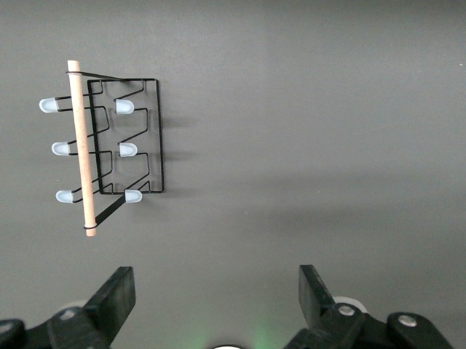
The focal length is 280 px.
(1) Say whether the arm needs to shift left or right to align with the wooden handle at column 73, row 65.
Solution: Left
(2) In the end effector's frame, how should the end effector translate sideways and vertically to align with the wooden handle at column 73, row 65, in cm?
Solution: Left by 20.1 cm / up by 19.1 cm
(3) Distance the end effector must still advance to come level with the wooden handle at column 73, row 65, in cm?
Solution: 21.8 cm
